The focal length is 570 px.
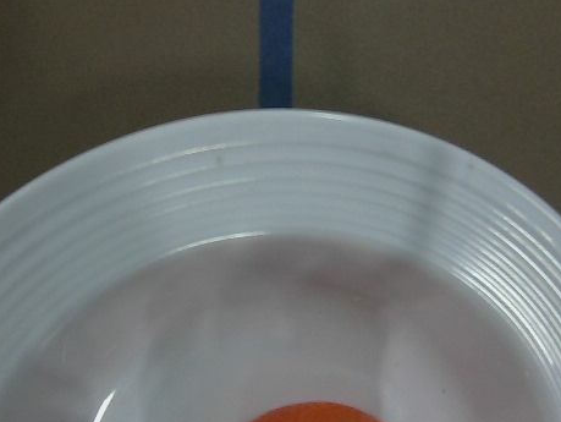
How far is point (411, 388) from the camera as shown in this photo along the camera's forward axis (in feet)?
0.542

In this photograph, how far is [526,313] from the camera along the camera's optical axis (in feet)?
0.490

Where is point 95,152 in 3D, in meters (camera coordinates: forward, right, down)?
(0.128, -0.042, -0.013)

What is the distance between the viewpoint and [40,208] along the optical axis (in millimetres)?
127

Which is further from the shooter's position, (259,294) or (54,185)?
(259,294)

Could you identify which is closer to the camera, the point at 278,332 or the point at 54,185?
the point at 54,185

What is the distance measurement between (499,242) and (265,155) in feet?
0.208

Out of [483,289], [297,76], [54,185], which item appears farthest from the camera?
[297,76]

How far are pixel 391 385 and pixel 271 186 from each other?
0.237 feet

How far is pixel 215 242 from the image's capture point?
0.456 feet

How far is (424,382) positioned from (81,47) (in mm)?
137

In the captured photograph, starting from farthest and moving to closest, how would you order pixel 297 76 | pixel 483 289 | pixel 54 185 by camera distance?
pixel 297 76, pixel 483 289, pixel 54 185

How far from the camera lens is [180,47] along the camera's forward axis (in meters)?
0.164

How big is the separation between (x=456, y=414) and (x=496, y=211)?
6.2cm

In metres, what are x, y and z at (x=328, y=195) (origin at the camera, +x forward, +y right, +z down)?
(0.140, 0.012, -0.004)

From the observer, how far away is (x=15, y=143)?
6.22 inches

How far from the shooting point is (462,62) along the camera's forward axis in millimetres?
176

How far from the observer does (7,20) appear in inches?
6.16

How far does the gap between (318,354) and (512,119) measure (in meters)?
0.093

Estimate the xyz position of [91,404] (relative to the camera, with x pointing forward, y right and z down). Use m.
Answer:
(0.149, -0.051, 0.052)

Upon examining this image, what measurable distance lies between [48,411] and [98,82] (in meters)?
0.090

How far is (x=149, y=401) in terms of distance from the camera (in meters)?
0.155
